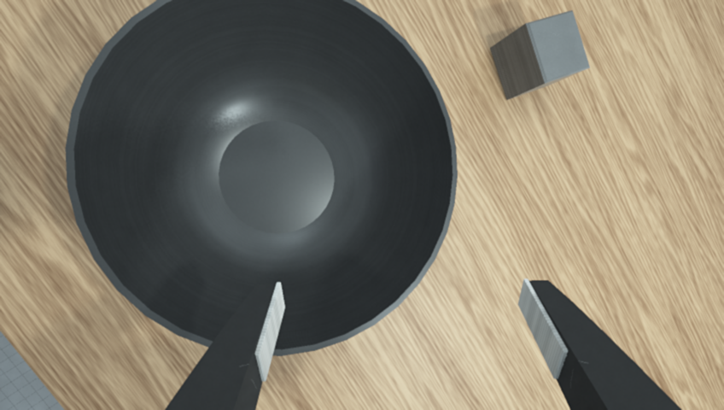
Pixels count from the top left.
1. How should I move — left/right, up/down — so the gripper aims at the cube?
right by 10.6 cm / up by 5.4 cm
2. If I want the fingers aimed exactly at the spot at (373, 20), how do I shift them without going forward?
left by 0.9 cm / up by 7.9 cm
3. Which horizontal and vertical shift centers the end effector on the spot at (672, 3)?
right by 27.6 cm / up by 8.3 cm
